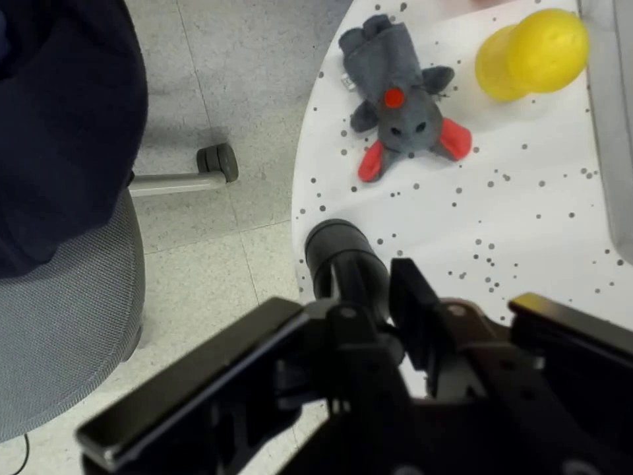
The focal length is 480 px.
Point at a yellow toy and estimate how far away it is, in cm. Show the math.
Position in the image: (534, 53)
Opposite edges: (479, 83), (586, 31)
Size in the image = sqrt((586 - 479)^2 + (83 - 31)^2) = 119 px
True size: about 4.9 cm
Depth = focal length * true size / size in the image = 480 * 4.9 / 119 = 19.8 cm
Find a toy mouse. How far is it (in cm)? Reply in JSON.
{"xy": [396, 86], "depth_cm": 20.9}
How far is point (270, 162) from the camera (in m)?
0.789
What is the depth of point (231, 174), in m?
0.749
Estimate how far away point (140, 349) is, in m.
0.860
